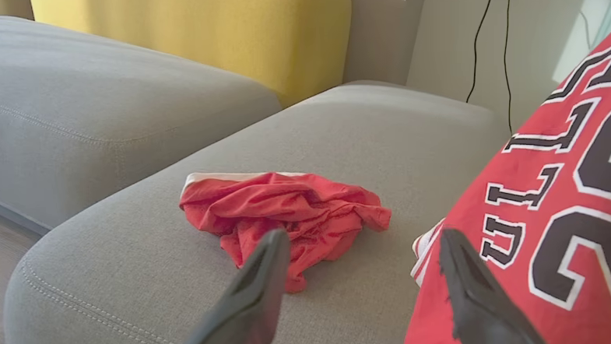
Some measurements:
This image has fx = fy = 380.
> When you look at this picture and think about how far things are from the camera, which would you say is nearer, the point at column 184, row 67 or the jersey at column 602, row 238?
The jersey at column 602, row 238
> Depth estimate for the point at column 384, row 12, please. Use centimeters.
121.5 centimeters
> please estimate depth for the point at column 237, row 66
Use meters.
1.151 meters
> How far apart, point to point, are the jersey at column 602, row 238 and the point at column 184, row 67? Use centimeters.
106.9 centimeters
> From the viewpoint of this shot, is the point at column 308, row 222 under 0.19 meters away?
No
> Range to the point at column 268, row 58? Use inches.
43.1 inches
